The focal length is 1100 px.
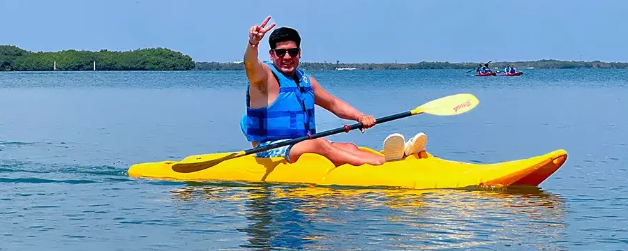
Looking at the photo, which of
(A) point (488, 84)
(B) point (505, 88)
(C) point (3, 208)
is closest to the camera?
(C) point (3, 208)

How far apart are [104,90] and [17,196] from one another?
40071mm

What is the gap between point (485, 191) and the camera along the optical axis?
949 cm

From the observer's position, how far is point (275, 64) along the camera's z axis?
9.72m

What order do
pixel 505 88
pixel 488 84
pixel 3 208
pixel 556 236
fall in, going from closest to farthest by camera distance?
pixel 556 236
pixel 3 208
pixel 505 88
pixel 488 84

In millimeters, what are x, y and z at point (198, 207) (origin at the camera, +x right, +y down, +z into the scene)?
(-933, 662, 8865)

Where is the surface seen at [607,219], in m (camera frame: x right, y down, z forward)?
(2.21, 0.71, 8.33)

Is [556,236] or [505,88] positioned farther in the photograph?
[505,88]

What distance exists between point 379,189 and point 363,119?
70cm

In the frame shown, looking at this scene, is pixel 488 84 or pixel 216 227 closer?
pixel 216 227

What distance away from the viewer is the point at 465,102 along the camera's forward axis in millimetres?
10252

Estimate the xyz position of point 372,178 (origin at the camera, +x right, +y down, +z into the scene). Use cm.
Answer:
(52, 47, 977)

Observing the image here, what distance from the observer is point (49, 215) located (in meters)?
8.58

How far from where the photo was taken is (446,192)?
9393 mm

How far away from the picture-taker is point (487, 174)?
31.4 feet

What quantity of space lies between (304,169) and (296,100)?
0.64 meters

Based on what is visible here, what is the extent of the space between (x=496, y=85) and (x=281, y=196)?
48985 mm

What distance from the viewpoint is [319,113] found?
1063 cm

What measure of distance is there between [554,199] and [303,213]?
7.74 ft

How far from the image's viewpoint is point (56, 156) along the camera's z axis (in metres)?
14.4

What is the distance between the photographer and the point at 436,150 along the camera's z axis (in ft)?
50.2

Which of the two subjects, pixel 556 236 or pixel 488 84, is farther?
pixel 488 84

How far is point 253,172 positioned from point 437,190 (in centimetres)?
179
